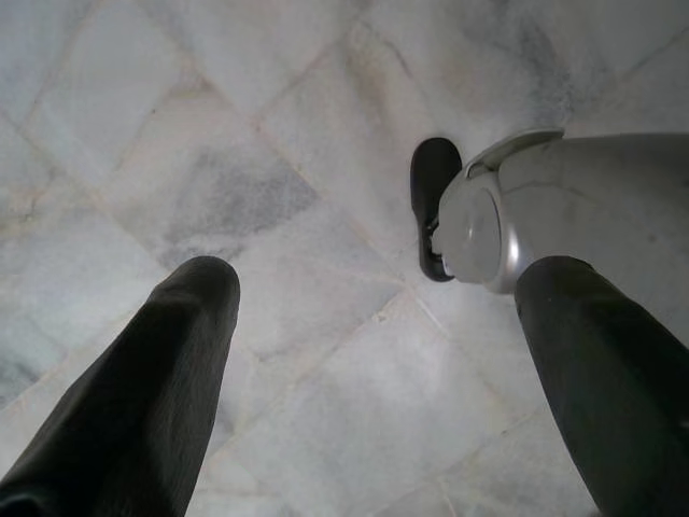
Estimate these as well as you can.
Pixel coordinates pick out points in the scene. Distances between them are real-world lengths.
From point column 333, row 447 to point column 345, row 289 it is twenty-six centimetres.
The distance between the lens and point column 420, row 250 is sixty centimetres.
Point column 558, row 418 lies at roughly eight centimetres from the camera.
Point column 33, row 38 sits fifty-eight centimetres from the camera.
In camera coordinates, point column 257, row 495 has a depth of sixty-nine centimetres.
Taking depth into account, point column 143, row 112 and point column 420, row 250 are forty-two centimetres apart.
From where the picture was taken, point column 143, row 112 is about fifty-nine centimetres away.
